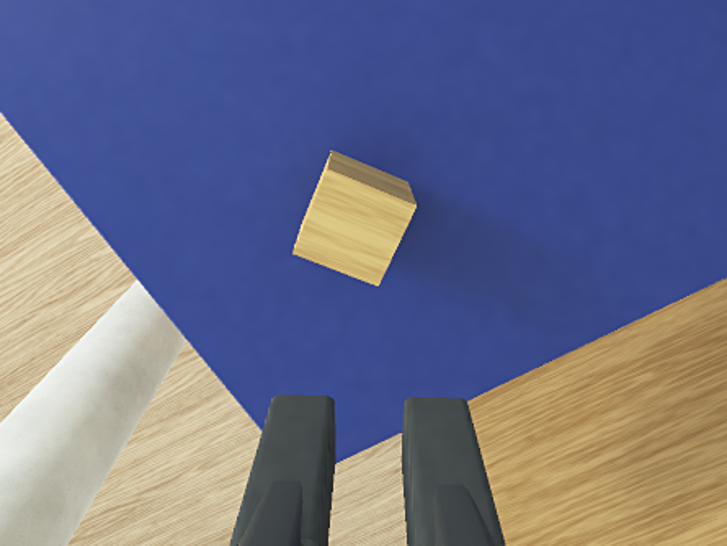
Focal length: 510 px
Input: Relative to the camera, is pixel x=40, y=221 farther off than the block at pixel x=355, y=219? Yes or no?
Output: Yes.
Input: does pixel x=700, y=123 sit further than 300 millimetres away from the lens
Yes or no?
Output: No.
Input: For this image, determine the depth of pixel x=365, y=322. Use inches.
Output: 8.0 inches.
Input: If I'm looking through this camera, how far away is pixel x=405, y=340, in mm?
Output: 207 millimetres.
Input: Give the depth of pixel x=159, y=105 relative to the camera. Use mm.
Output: 168 millimetres.
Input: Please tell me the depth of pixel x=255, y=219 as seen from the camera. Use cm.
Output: 18.6 centimetres.
